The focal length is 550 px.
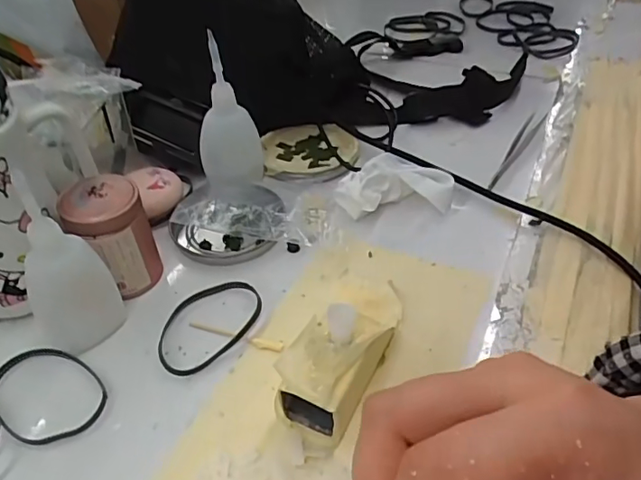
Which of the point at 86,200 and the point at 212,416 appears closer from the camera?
the point at 212,416

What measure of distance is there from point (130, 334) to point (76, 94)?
7.28 inches

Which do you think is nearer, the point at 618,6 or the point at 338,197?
the point at 338,197

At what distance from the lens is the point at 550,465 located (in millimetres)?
135

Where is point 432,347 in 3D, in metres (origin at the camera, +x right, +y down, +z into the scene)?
(0.063, 0.060, 0.306)

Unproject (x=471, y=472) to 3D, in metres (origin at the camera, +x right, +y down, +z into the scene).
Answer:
(0.036, 0.056, 0.132)

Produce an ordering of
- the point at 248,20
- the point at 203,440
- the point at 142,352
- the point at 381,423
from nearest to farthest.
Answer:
the point at 381,423 < the point at 203,440 < the point at 142,352 < the point at 248,20

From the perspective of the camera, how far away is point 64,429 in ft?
0.903

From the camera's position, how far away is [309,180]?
1.365 feet

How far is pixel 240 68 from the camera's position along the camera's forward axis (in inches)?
17.35

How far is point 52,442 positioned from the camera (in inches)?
10.67

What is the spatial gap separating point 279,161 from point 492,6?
41.1cm

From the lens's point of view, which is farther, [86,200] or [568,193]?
[568,193]

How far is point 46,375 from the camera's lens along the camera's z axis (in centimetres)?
30.0

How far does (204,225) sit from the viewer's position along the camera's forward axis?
369 mm

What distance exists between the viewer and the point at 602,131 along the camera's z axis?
1.497ft

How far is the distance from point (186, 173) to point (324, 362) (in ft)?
0.762

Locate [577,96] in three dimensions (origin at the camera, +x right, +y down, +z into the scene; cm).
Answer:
(23.3, -13.1, 49.8)

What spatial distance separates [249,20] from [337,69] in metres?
0.086

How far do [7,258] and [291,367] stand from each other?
0.172 metres

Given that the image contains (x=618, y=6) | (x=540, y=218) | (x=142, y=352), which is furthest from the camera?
(x=618, y=6)

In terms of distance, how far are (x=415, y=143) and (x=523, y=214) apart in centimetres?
11.1

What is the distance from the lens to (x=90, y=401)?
286 millimetres
